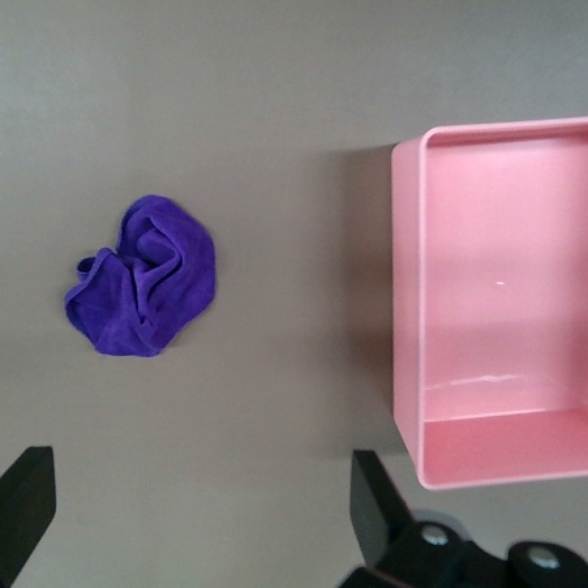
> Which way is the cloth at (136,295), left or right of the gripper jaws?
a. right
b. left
b
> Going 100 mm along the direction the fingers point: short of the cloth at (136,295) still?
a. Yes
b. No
a
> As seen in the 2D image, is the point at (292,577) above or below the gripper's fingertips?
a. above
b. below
b
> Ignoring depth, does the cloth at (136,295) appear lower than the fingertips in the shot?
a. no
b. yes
a
